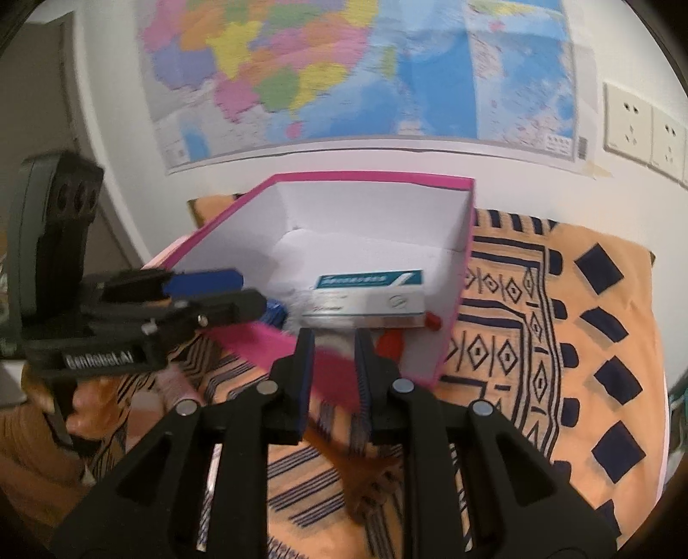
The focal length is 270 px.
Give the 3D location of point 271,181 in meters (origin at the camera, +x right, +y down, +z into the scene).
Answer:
(-0.097, -0.136, 0.386)

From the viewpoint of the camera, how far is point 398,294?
25.0 centimetres

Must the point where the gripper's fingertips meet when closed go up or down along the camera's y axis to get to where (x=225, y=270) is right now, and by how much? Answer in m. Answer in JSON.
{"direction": "up", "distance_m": 0.036}

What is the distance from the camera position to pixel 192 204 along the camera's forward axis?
0.59 m

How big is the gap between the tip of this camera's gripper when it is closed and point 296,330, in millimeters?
148

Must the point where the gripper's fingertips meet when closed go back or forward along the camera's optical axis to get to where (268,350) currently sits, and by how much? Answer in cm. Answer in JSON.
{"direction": "forward", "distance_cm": 5.5}

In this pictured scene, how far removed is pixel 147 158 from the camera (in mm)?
670

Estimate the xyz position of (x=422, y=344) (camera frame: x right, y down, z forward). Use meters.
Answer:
(0.085, 0.072, 0.236)

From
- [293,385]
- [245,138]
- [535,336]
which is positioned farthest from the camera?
[245,138]

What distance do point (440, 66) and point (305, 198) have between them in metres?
0.27

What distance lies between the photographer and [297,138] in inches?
15.23

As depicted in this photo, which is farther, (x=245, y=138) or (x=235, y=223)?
(x=245, y=138)

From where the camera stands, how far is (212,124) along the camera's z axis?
0.45 m

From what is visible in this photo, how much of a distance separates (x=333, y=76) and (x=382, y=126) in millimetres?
101

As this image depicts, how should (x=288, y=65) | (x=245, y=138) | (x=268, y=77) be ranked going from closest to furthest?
(x=288, y=65)
(x=268, y=77)
(x=245, y=138)

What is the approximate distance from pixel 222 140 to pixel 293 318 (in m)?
0.41

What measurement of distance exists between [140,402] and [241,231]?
10.33 inches

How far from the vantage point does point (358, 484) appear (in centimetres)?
14.0

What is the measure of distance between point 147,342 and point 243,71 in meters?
0.46

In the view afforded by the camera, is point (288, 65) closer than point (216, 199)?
Yes

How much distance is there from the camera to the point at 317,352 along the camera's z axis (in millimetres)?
142

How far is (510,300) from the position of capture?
0.26m

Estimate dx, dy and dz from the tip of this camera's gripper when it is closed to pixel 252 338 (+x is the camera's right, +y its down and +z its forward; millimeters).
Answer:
(-61, 13, 53)

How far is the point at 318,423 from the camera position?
19.9 centimetres

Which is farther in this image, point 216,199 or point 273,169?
point 216,199

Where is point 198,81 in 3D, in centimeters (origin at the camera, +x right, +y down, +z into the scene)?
(-27.9, -38.9, 39.0)

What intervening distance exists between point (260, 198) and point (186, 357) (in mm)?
246
